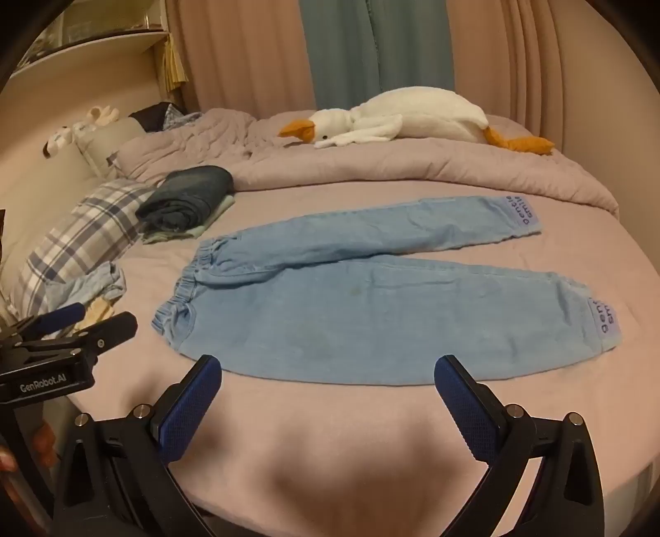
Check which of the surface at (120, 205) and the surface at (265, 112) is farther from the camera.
The surface at (265, 112)
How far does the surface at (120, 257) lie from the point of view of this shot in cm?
54.2cm
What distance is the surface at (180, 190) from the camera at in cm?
51.6cm
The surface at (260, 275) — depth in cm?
36.4cm
